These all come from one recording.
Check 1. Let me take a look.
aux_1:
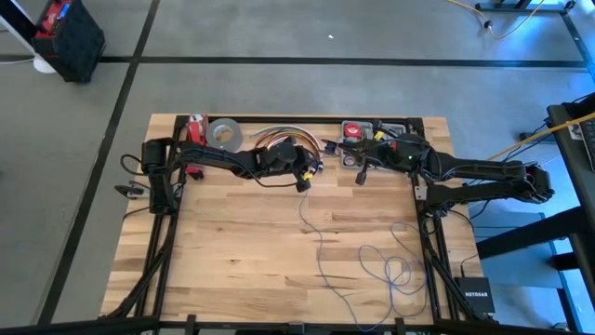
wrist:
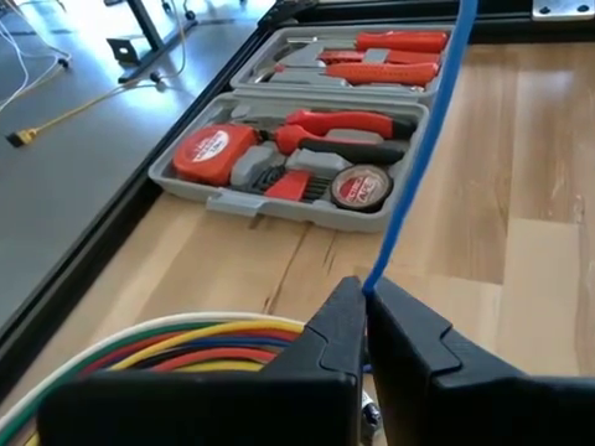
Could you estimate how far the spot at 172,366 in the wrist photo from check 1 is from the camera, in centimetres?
22.9 centimetres
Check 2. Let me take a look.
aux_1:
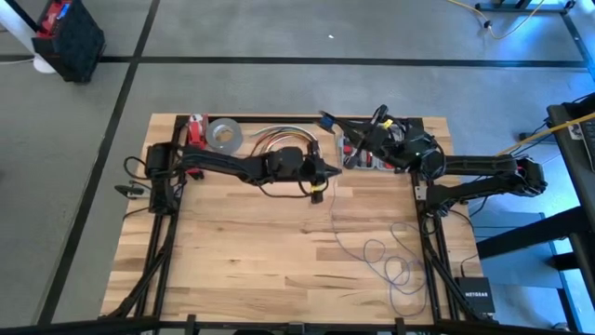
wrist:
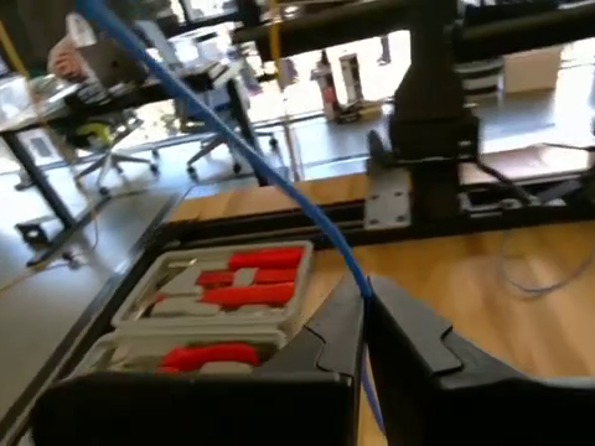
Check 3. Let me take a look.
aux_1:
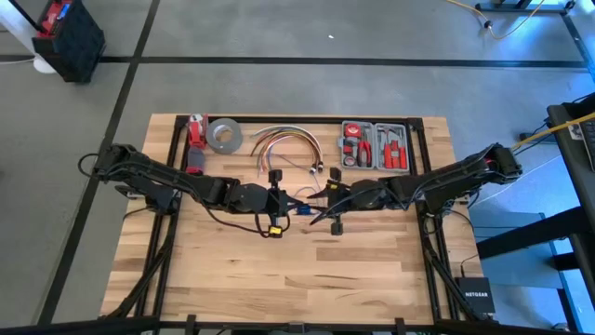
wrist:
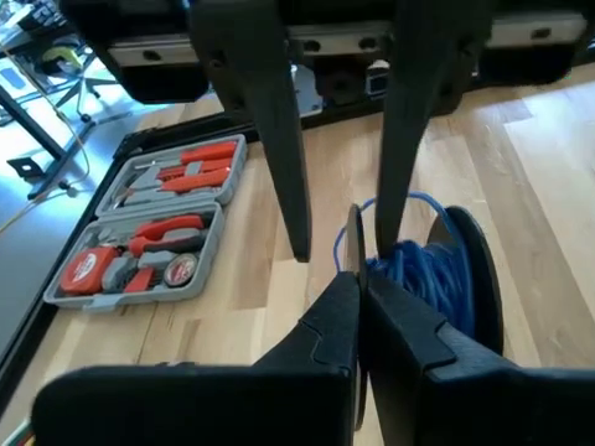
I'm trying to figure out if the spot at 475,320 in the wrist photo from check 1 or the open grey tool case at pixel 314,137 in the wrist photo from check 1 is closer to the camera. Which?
the spot at 475,320 in the wrist photo from check 1
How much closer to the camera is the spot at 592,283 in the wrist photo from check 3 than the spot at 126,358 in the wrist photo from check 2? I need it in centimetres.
8.3 centimetres
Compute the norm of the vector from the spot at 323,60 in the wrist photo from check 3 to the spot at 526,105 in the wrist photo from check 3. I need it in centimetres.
38.8 centimetres
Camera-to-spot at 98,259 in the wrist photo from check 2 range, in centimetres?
231.1 centimetres
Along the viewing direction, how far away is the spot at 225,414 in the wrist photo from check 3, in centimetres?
3.5 centimetres
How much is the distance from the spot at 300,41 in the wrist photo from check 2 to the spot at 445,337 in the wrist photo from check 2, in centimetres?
76.6 centimetres
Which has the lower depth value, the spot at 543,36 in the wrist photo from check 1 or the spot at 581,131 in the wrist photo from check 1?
the spot at 581,131 in the wrist photo from check 1
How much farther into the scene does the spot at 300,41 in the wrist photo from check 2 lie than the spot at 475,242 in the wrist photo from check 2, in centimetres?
33.2 centimetres
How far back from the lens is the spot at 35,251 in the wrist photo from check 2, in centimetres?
258.2 centimetres
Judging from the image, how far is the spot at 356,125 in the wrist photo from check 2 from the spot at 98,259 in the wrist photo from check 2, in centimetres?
191.4 centimetres
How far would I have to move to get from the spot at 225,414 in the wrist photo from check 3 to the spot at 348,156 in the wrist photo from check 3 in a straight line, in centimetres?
46.9 centimetres
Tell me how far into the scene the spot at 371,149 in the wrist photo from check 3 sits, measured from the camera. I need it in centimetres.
48.4 centimetres
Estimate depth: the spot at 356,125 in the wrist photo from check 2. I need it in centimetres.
293.4 centimetres
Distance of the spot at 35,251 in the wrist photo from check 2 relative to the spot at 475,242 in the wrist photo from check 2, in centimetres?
284.5 centimetres
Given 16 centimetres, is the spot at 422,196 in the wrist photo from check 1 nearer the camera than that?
no
